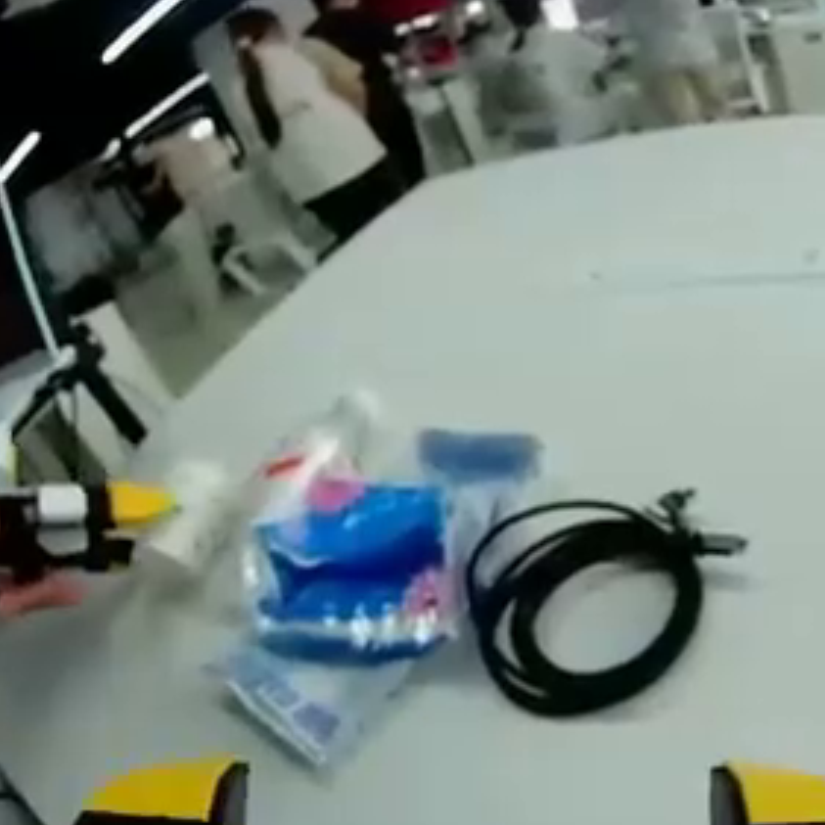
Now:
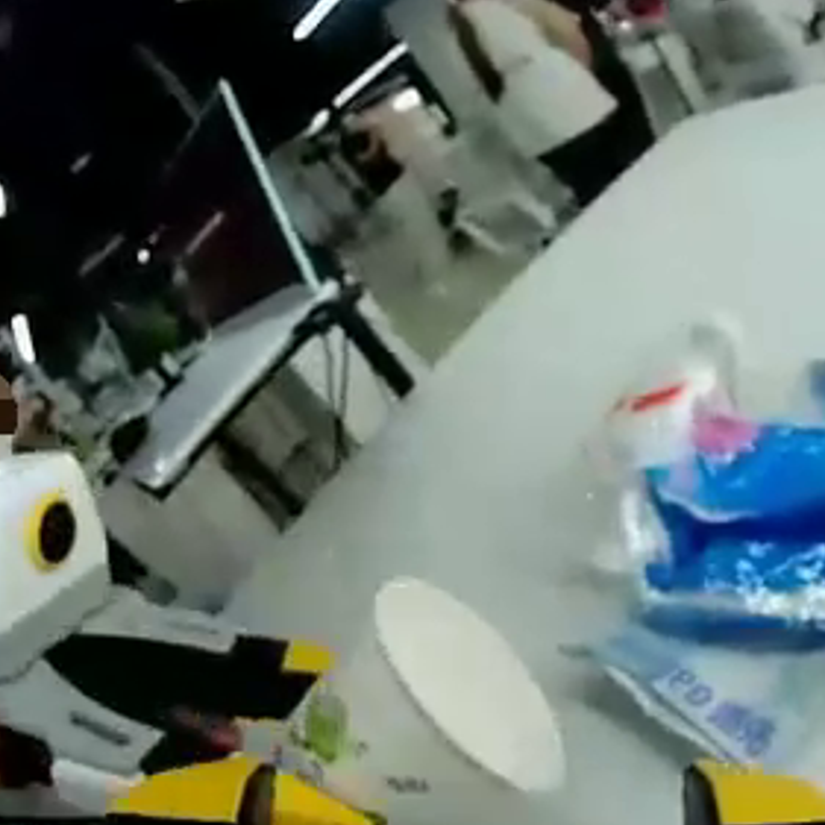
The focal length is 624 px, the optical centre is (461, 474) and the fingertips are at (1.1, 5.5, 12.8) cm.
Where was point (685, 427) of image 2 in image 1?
[301, 490]
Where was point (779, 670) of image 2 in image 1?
[347, 681]
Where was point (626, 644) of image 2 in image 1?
[242, 661]
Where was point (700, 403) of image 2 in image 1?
[321, 469]
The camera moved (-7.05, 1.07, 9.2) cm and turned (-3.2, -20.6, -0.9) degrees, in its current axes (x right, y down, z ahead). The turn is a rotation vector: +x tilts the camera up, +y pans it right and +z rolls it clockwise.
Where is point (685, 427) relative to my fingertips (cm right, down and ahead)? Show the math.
Match in image 1: (301, 490)
Lens distortion: too large to triangulate
Depth ≈ 29.1 cm
Right of the camera ≈ 11.0 cm
Down from the camera ≈ -2.3 cm
From the fingertips = (right, down, depth) − fingertips = (11.0, -2.3, 29.1) − (1.1, 5.5, 12.8) = (9.9, -7.8, 16.3) cm
Between the fingers? no
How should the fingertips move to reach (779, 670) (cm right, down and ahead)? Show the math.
Match in image 1: (347, 681)
Lens distortion: too large to triangulate
Depth ≈ 20.7 cm
Right of the camera ≈ 12.1 cm
Down from the camera ≈ 7.5 cm
From the fingertips = (right, down, depth) − fingertips = (12.1, 7.5, 20.7) − (1.1, 5.5, 12.8) = (11.0, 2.0, 7.9) cm
Between the fingers? no
